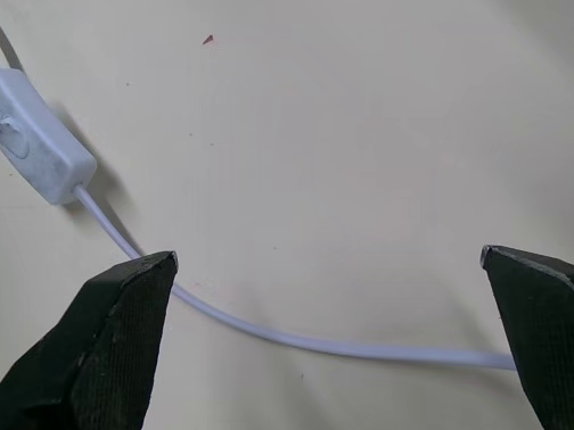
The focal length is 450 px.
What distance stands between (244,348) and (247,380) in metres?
0.011

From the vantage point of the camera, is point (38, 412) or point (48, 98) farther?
point (48, 98)

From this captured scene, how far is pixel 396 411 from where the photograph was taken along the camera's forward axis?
0.152 metres

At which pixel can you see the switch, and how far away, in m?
[35,150], 0.173 m

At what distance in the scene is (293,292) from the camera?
17.3 cm

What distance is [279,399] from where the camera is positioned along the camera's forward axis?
0.514 ft

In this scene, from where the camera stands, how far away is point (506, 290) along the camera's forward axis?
3.60 inches

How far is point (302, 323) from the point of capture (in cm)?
16.8

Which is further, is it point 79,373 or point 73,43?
point 73,43

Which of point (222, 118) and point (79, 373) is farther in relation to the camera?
point (222, 118)

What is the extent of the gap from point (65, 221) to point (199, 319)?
0.074 m

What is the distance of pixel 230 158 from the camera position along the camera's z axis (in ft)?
0.656

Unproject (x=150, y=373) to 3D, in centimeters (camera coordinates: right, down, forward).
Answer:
(-2.6, 3.0, 8.4)

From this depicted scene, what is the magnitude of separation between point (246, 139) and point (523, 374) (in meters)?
0.150

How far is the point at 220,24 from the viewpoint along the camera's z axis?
0.228 meters

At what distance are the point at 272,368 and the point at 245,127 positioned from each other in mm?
106

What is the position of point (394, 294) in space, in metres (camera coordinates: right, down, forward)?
(0.040, 0.030, 0.168)

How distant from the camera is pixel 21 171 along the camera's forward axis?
0.180 m
